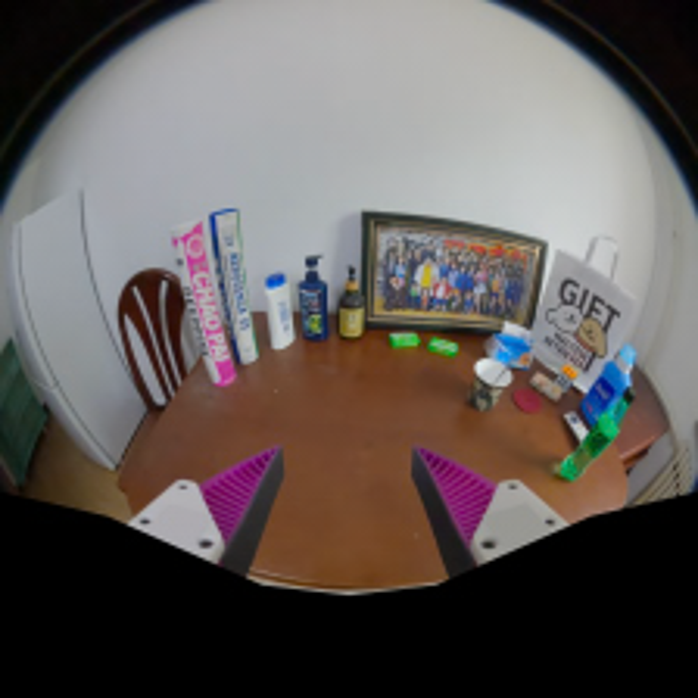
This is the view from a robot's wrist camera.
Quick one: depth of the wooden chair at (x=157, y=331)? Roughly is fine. 0.83 m.
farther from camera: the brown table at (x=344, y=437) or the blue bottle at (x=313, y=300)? The blue bottle.
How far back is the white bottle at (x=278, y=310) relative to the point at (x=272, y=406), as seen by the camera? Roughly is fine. 0.10 m.
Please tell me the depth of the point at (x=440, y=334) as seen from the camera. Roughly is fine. 0.83 m.
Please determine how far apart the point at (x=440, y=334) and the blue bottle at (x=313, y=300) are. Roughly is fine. 0.41 m.
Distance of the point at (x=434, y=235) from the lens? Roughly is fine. 0.72 m.
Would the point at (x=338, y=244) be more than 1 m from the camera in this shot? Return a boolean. False
